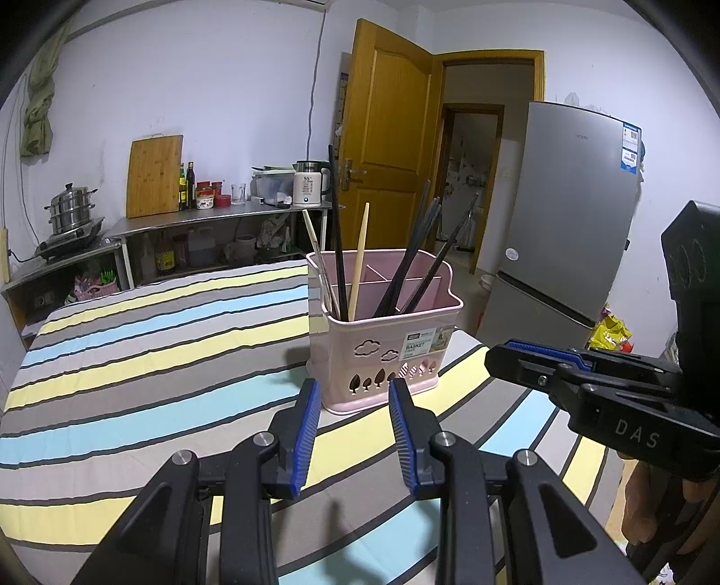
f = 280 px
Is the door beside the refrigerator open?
Yes, it is open.
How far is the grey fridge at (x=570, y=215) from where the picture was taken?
around 72.7 centimeters
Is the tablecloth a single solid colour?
No, it is not.
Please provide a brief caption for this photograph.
Utensil basket on a table in a kitchen
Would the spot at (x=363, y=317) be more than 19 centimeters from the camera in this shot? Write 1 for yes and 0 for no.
1
